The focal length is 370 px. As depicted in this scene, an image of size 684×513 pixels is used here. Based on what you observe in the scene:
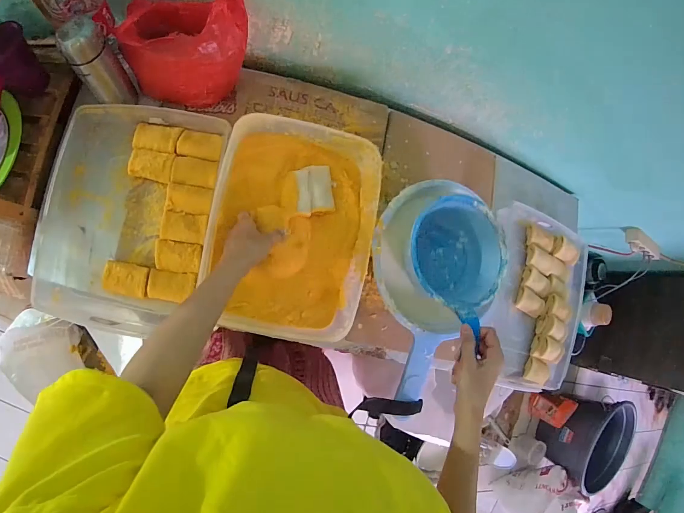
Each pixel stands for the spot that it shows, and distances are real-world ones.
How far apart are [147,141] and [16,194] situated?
25.1 cm

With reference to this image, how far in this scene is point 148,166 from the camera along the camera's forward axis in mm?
531

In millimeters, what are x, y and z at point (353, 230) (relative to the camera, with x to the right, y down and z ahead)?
(19, -42, 603)

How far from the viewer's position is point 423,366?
1.829 feet

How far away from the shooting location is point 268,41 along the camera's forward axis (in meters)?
0.570

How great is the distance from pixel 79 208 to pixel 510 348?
918mm

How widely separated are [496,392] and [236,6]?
1046mm

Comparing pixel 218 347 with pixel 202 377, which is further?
pixel 218 347

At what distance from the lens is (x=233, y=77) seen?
539mm

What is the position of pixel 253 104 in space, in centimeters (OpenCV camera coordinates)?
(-14.9, -27.8, 62.0)

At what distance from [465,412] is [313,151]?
1.491 feet

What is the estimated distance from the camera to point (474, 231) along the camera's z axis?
1.985 ft

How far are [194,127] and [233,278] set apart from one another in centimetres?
29.6

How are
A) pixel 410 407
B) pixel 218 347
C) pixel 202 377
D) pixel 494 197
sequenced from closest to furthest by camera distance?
1. pixel 202 377
2. pixel 410 407
3. pixel 218 347
4. pixel 494 197

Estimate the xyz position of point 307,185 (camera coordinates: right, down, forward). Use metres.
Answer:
(-0.052, -0.112, 0.579)

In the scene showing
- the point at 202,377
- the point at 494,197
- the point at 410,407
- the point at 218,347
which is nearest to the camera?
the point at 202,377

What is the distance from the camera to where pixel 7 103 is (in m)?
0.411

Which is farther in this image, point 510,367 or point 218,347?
point 510,367

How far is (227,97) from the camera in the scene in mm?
605

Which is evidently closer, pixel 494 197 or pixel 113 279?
pixel 113 279

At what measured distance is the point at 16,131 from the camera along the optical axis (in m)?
0.414

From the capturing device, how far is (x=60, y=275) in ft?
1.657

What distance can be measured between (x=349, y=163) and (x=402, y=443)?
114.3 centimetres
